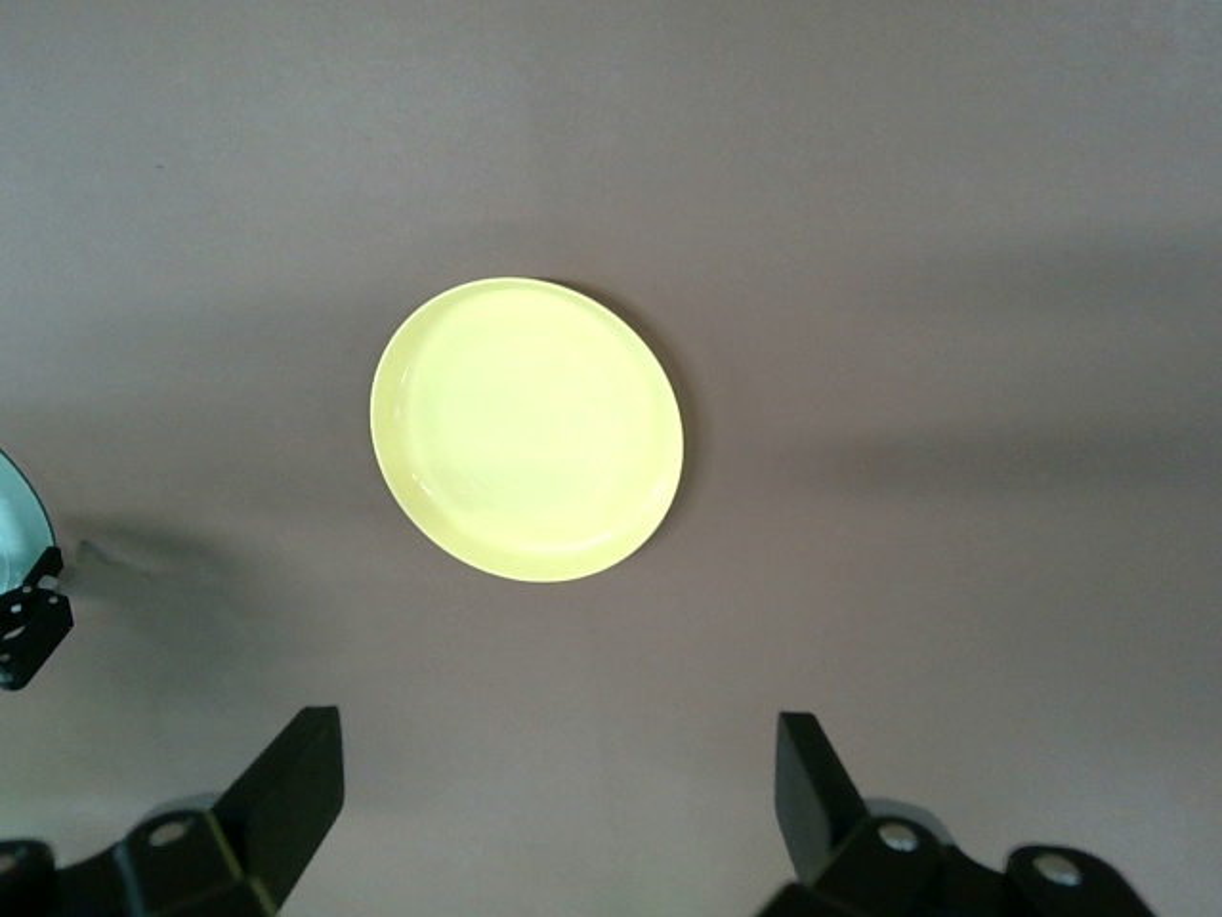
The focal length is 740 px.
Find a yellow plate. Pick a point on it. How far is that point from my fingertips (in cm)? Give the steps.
Where the fingertips would meet: at (567, 730), depth: about 16.4 cm
Yellow plate: at (524, 411), depth: about 43.3 cm
Ahead = object depth - fingertip depth = 43.3 - 16.4 = 26.9 cm
Right of the fingertips: about -4.3 cm
Down from the fingertips: about -8.9 cm
Straight-line distance = sqrt(ahead^2 + right^2 + down^2) = sqrt(26.9^2 + (-4.3)^2 + (-8.9)^2) = 28.7 cm
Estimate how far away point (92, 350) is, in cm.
47.2
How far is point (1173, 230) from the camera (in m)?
0.345
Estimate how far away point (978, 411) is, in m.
0.391
